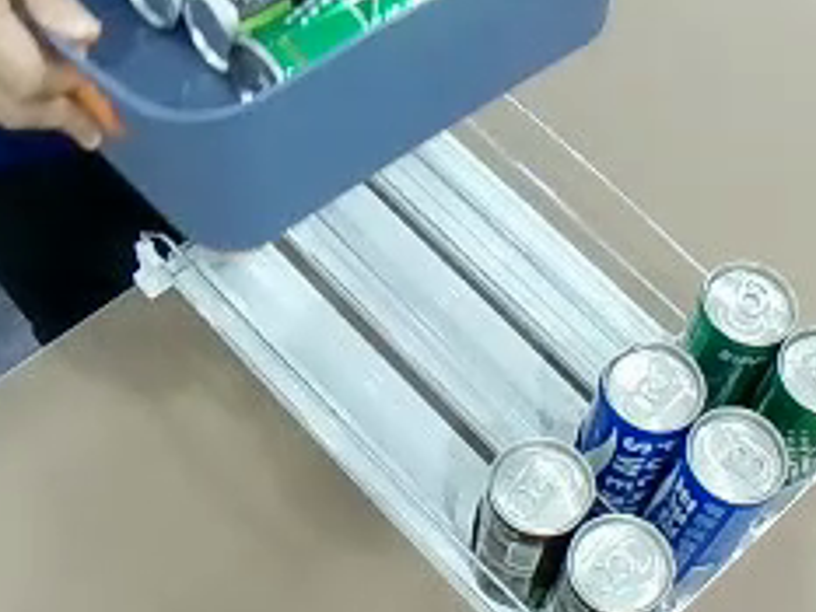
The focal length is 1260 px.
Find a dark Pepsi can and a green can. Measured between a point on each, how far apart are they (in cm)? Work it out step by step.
Dark Pepsi can: pixel (733, 470), depth ~ 59.4 cm
Green can: pixel (747, 306), depth ~ 63.7 cm
Offset across the image ~ 8.5 cm
Depth offset = 63.7 - 59.4 = 4.3 cm
Straight-line distance = sqrt(offset across the image**2 + depth offset**2) = sqrt(8.5**2 + 4.3**2) = 9.5 cm
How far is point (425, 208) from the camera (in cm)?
81.1
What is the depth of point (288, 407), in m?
0.742
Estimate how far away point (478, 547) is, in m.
0.654
